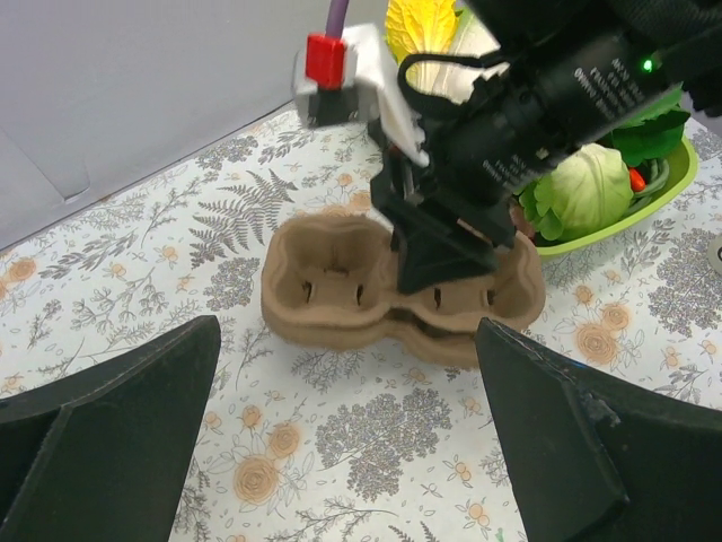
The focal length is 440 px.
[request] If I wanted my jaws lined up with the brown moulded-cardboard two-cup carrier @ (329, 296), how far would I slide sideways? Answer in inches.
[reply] 0.7 inches to the left
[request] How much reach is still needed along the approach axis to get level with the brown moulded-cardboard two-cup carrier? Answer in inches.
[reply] roughly 5.9 inches
